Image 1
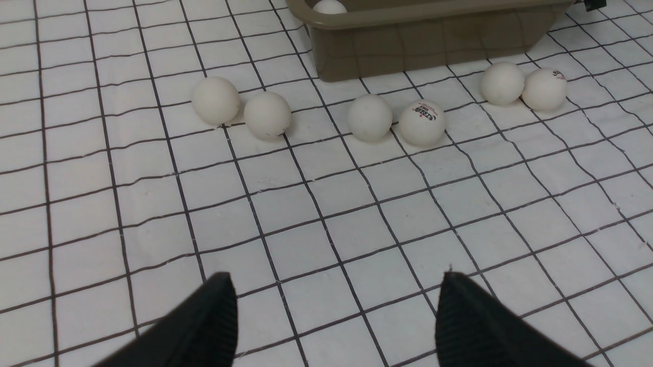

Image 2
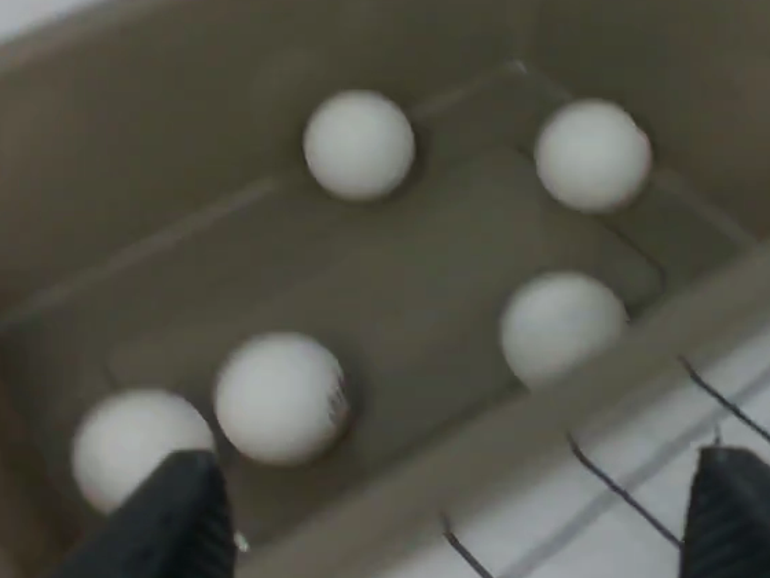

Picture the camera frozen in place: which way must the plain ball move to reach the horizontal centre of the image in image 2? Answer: left
